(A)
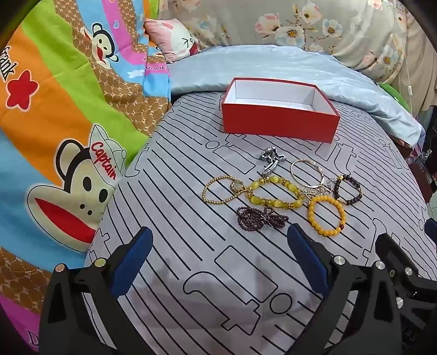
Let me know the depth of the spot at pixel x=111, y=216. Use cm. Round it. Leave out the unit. 22
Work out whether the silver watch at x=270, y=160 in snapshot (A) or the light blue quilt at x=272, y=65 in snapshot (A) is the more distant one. light blue quilt
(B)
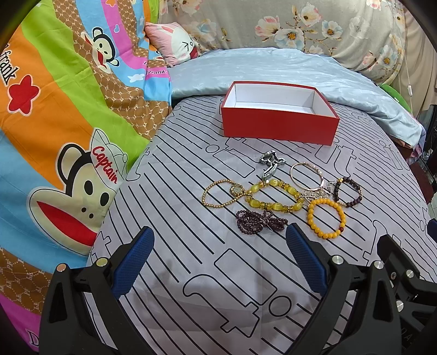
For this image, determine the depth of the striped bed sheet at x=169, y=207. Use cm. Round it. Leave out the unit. 24
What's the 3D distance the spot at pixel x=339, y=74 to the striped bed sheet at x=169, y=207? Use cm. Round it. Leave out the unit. 104
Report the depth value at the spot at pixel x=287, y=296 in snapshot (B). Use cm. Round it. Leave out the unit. 14
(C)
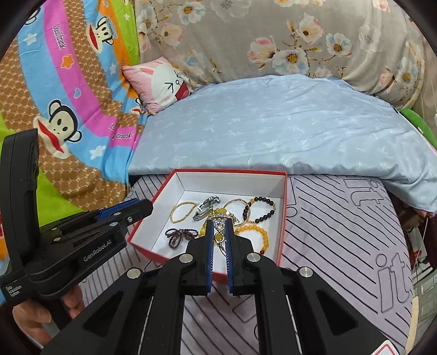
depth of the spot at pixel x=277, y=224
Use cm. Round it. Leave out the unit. 27
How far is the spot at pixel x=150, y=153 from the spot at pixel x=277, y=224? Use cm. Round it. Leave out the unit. 41
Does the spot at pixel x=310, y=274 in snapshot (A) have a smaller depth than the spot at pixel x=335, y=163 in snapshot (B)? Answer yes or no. Yes.
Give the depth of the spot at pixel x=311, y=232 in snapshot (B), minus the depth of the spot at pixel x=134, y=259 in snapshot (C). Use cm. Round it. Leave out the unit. -9
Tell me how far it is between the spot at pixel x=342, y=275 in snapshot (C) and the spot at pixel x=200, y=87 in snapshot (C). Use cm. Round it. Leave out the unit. 116
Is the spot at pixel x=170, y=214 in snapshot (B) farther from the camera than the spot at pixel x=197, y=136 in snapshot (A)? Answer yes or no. No.
